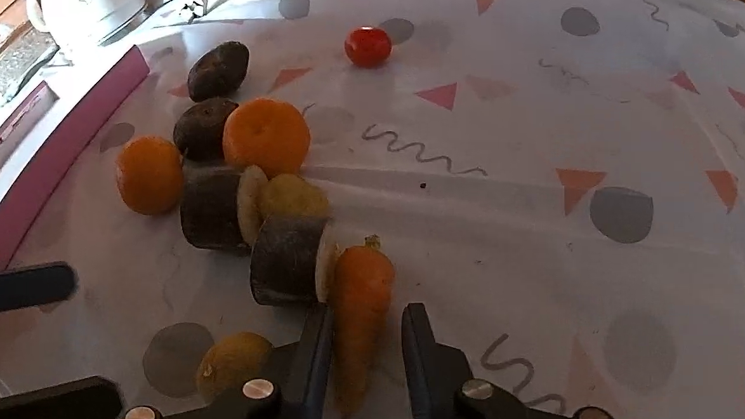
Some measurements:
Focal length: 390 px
Suppose the small round yellow-brown fruit seen at (238,359) gets nudged to the right in the picture; would it end up more centred?
1. yes
2. no

1.

If the camera were focused on the carrot, would switching to the tomato seen at (369,46) mean focusing farther away?
1. yes
2. no

1.

Moving at the same steady speed straight from the camera, which could the gripper reach last, the cut dark cylinder seen at (295,249) or the tomato seen at (369,46)?
1. the cut dark cylinder
2. the tomato

2.

Numbering the items starting from the image's left edge, which gets number 1, the small round yellow-brown fruit seen at (238,359) or the carrot?
1. the carrot
2. the small round yellow-brown fruit

2.

